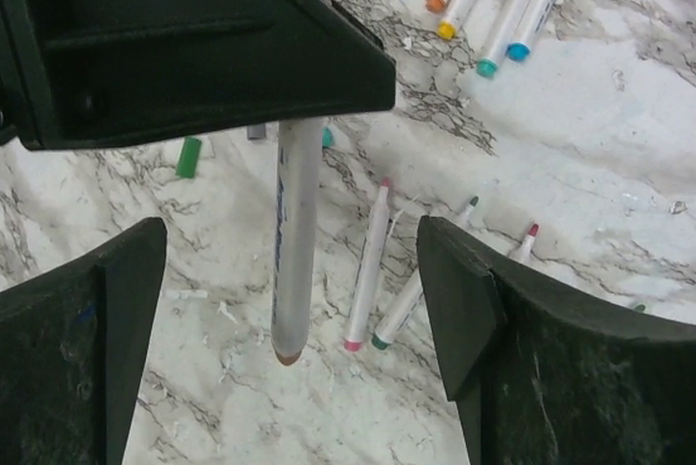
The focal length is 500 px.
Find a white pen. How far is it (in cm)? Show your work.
Position in the image: (380, 212)
Opposite edges: (353, 351), (385, 179)
Span in the image = √((385 − 353)² + (351 − 179)²) = 175 px
Actual span ≈ 11.0 cm
Depth = focal length × actual span ÷ span in the image = 500 × 11.0 ÷ 175 = 31.4 cm
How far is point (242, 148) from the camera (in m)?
0.36
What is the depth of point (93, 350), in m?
0.10
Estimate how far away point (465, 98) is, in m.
0.32
